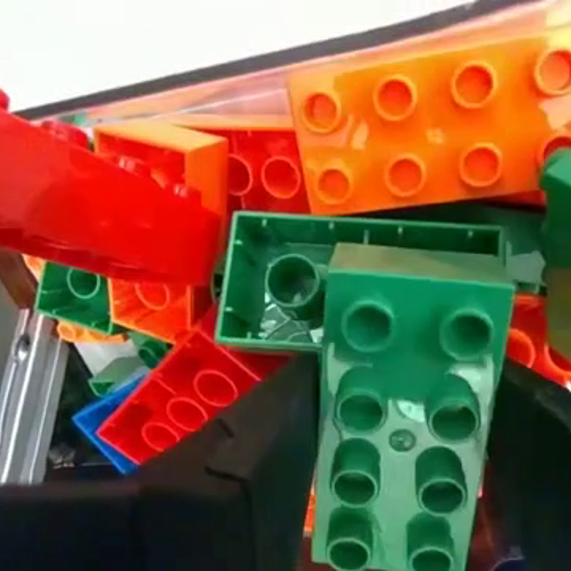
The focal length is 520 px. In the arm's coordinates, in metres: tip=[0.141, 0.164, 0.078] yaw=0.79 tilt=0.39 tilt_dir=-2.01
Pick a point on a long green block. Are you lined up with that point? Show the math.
Long green block: at (405, 403)
Where the gripper would land: (403, 375)
Offset right in the image ~ 0.004 m
Offset up in the image ~ 0.006 m (measured parallel to the ground, though from here the point appears below the landing spot)
Image right, in the arm's axes = (cos(yaw), sin(yaw)) = (cos(0.79), sin(0.79)) = (0.704, 0.710)
Image up, in the arm's axes = (-sin(yaw), cos(yaw)) = (-0.710, 0.704)
Move = offset right * image right + offset up * image up = 0.004 * (0.704, 0.710) + 0.006 * (-0.710, 0.704) = (-0.001, 0.007) m
New position = tip + move = (0.141, 0.164) + (-0.001, 0.007) = (0.140, 0.171) m
Distance to move = sqrt((-0.001)**2 + 0.007**2) = 0.007 m
Lined up (within 0.02 m)? 0.007 < 0.02, so yes
